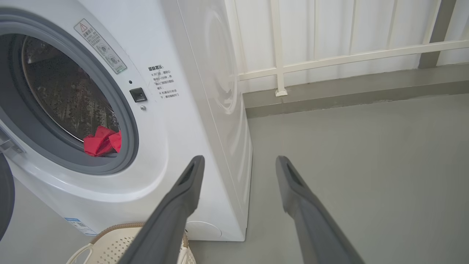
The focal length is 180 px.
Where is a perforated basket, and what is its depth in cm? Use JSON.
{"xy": [108, 246], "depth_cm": 50.3}
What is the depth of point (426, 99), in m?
0.88
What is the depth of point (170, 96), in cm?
26.6
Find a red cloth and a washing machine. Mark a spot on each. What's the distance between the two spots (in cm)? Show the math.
Red cloth: pixel (98, 147), depth ≈ 45.3 cm
Washing machine: pixel (121, 65), depth ≈ 26.5 cm
Offset in the image plane ≈ 21.6 cm
Depth offset = 45.3 − 26.5 = 18.8 cm
Distance = √(offset in the image plane² + depth offset²) = √(21.6² + 18.8²) = 28.6 cm
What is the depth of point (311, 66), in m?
1.09
